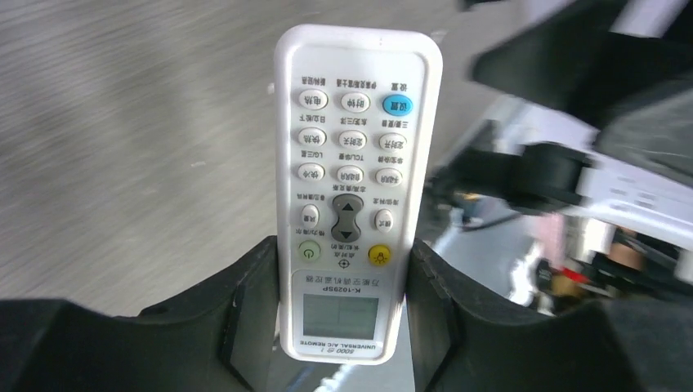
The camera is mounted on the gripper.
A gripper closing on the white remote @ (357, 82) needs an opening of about 1.8 in.
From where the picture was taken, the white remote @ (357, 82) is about 4.0 in away.
